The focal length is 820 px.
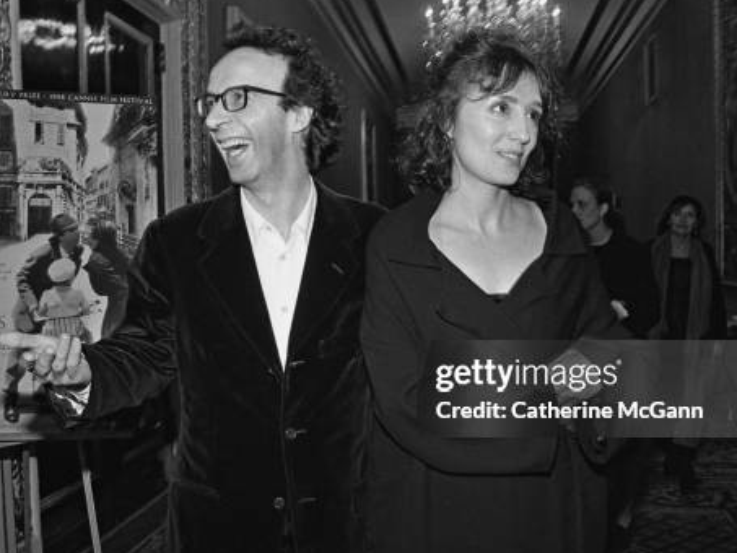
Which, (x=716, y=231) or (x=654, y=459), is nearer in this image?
(x=654, y=459)

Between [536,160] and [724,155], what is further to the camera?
[724,155]

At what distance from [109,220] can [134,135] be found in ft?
0.87

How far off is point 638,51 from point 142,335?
10797mm

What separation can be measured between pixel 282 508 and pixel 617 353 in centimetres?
63

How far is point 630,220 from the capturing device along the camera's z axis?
1165 cm

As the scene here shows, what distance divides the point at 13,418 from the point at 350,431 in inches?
46.2

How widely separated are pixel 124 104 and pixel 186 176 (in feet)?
7.16

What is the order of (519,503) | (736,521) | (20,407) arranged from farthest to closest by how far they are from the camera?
(736,521) → (20,407) → (519,503)

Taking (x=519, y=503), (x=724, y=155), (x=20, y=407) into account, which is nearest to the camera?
(x=519, y=503)

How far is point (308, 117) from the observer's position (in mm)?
1637

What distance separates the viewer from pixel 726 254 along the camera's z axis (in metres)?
7.06

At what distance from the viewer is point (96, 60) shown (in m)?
3.76

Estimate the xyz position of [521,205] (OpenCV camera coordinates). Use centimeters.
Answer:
(26, -12, 143)

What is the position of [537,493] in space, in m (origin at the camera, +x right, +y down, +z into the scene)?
(0.25, 0.32, 1.23)

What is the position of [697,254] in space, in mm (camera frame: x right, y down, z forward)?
(1801, -120, 4618)

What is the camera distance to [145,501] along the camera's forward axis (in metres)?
4.05

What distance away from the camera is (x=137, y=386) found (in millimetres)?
1426

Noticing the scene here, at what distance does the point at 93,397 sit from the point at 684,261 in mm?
3975

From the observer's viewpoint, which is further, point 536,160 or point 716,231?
point 716,231

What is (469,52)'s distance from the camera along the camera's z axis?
1341mm

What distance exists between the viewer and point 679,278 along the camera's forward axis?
181 inches

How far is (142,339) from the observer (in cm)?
149
